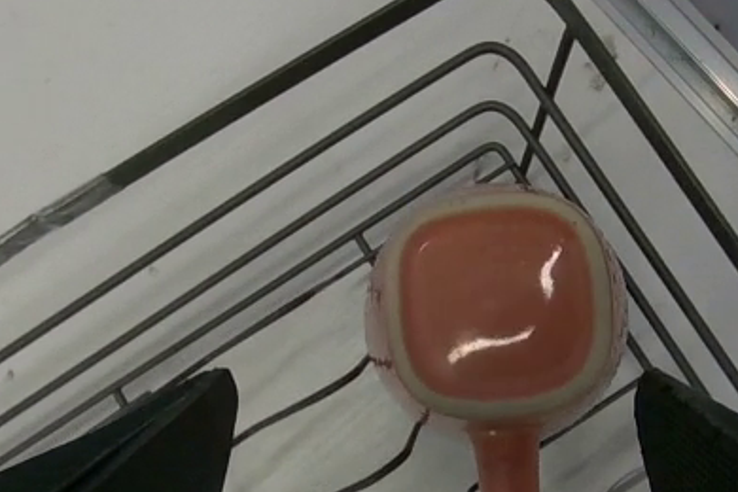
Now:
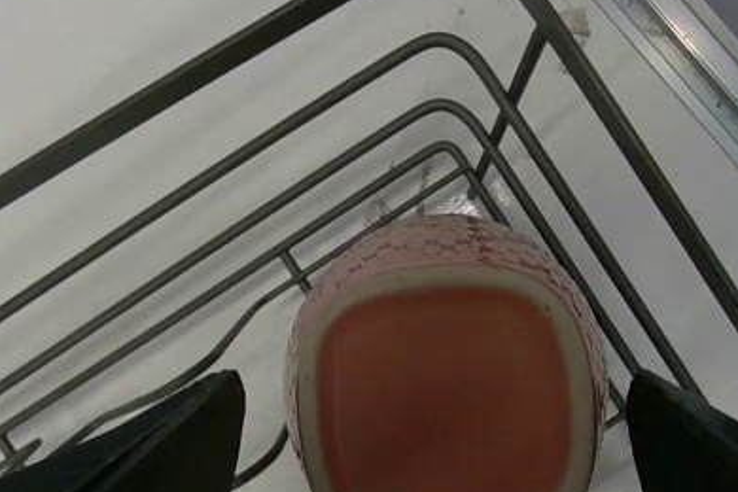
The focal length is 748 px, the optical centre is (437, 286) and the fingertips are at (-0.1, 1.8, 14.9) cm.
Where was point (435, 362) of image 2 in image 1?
[488, 264]
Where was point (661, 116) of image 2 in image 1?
[682, 125]
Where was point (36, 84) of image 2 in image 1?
[154, 97]
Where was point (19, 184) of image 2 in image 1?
[161, 154]
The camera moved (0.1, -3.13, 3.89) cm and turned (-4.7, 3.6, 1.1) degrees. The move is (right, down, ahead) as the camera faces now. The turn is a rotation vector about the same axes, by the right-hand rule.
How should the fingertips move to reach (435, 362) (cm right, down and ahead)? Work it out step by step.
Same point in image 1: (488, 264)
Lens distortion: small
Without the rotation = (488, 264) rotated by (4.7, -3.6, -1.1) degrees = (440, 202)
Parallax in y = 202 - 362 = -160 px
Pixels from centre = 202 - 286 = -84 px
Depth = (focal length · move down - pixels from centre · move ahead) / parallax = (748 · (-3.13) - (-84) · 3.89) / (-160) = (-2341.24 - (-326.76)) / (-160) = -2014.48 / (-160) = 12.6 cm
Right of the camera = (x - centre x) · depth / focal length = (435 - 437) · 12.6 / 748 = 0.0 cm
Down from the camera = (y - centre y) · depth / focal length = (362 - 286) · 12.6 / 748 = 1.3 cm
From the fingertips = (right, down, depth) - fingertips = (0.0, 1.3, 12.6) - (-0.1, 1.8, 14.9) = (0.1, -0.5, -2.3) cm
Between the fingers? no
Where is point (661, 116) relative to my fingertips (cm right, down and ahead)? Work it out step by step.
Same point in image 1: (682, 125)
Lens distortion: small
Without the rotation = (682, 125) rotated by (4.7, -3.6, -1.1) degrees = (632, 59)
Parallax in y = 59 - 116 = -57 px
Pixels from centre = 59 - 286 = -227 px
Depth = (focal length · move down - pixels from centre · move ahead) / parallax = (748 · (-3.13) - (-227) · 3.89) / (-57) = (-2341.24 - (-883.03)) / (-57) = -1458.21 / (-57) = 25.6 cm
Right of the camera = (x - centre x) · depth / focal length = (661 - 437) · 25.6 / 748 = 7.7 cm
Down from the camera = (y - centre y) · depth / focal length = (116 - 286) · 25.6 / 748 = -5.8 cm
From the fingertips = (right, down, depth) - fingertips = (7.7, -5.8, 25.6) - (-0.1, 1.8, 14.9) = (7.8, -7.6, 10.7) cm
Between the fingers? no
